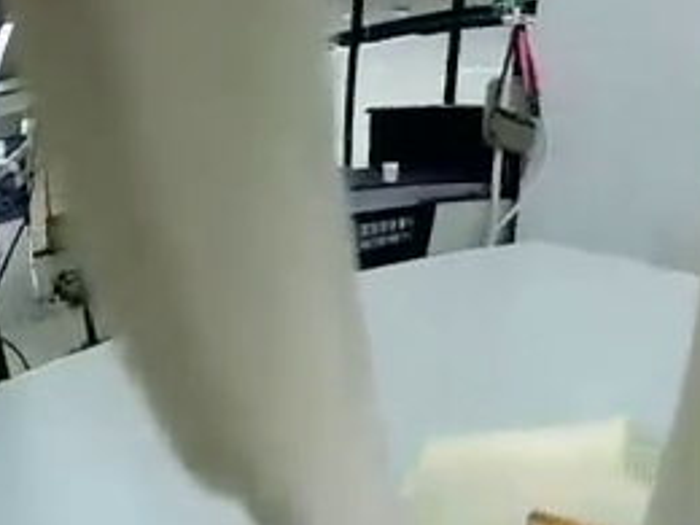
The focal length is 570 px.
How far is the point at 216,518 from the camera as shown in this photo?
265mm

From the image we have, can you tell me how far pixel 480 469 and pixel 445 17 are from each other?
3.766 metres

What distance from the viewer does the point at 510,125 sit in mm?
2408

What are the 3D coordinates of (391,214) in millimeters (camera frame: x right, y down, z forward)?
(158, -192, 2256)

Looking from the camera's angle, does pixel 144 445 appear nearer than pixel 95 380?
Yes

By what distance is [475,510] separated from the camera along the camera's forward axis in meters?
0.227

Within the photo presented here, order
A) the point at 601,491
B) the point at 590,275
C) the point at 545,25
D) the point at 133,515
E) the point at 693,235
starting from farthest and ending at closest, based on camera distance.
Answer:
the point at 545,25
the point at 693,235
the point at 590,275
the point at 133,515
the point at 601,491

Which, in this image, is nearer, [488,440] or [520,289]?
[488,440]

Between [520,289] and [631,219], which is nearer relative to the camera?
[520,289]

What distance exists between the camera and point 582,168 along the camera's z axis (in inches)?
93.93

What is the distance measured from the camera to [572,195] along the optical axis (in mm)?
2430

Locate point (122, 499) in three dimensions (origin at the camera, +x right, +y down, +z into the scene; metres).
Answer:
(-0.137, 0.121, 0.287)

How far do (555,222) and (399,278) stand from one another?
195.0 cm

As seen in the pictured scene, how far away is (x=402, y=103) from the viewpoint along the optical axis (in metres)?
3.806

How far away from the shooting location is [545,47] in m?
2.398

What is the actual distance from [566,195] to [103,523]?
97.57 inches

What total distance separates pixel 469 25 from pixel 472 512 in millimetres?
3672

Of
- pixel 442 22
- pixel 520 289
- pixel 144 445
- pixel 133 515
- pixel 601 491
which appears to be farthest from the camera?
pixel 442 22

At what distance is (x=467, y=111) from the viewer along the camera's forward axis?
286.1 centimetres

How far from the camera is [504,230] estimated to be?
2.557 m

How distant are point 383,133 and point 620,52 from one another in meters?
1.594

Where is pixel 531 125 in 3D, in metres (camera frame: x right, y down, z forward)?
(0.755, -0.638, 2.396)

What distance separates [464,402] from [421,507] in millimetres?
165
